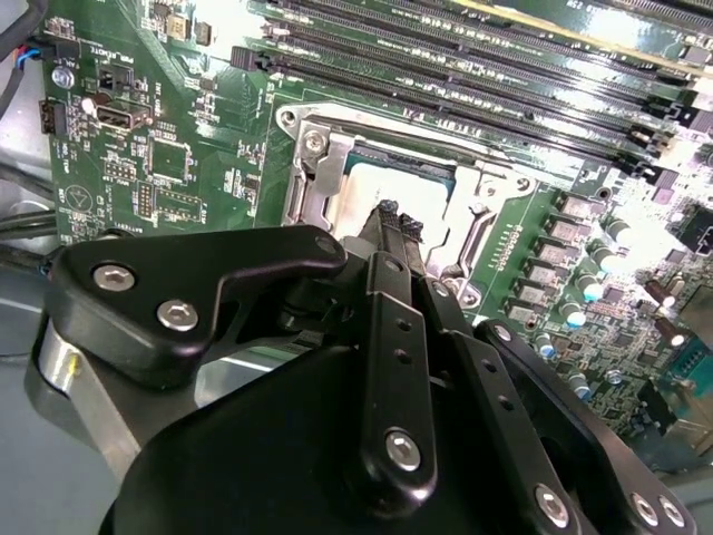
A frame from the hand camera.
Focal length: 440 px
Going straight from the cpu cover at (318, 184) to the surface at (28, 197) covers 0.15 metres.
Going straight from the surface at (221, 429) to the surface at (401, 22) covers 0.14 metres.
Going straight from the surface at (110, 269) to the surface at (149, 139) covers 0.12 metres.
Going straight from the surface at (565, 62) to the surface at (583, 516) covers 0.14 metres.
Comparing the cpu cover at (318, 184) and the surface at (401, 22), the more distant object is the cpu cover at (318, 184).
